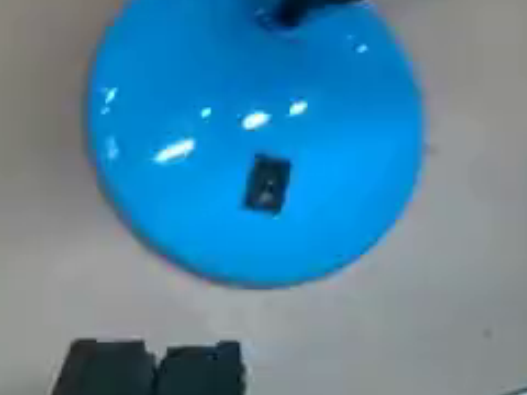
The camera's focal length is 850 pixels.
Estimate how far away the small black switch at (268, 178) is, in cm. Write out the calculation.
Actual size ≈ 2.0 cm
Edge pixels: (260, 210), (274, 157)
Apparent size = √((274 − 260)² + (210 − 157)²) = 55 px
Depth = focal length × actual size ÷ apparent size = 850 × 2.0 ÷ 55 = 30.9 cm
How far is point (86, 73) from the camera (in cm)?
34.2
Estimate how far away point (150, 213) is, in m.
0.322
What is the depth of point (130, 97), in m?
0.334
